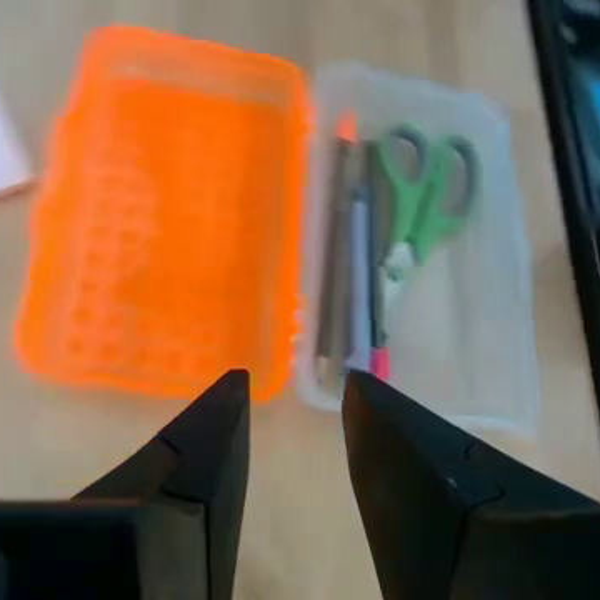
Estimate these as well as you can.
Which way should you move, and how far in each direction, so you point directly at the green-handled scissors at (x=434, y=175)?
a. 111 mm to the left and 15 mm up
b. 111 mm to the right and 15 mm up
b.
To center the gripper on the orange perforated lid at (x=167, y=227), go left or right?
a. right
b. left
b.
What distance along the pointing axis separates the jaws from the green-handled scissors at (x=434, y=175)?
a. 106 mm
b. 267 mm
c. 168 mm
b.
